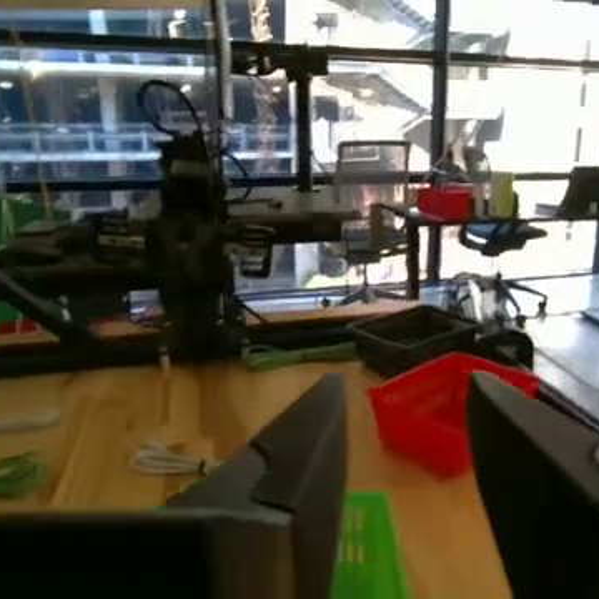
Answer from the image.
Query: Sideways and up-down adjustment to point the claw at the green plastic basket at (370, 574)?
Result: Just 0.5 centimetres left and 24.1 centimetres down.
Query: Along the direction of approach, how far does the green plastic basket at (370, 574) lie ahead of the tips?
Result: Estimated 17.5 centimetres.
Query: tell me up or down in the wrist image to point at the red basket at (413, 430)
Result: Looks like down.
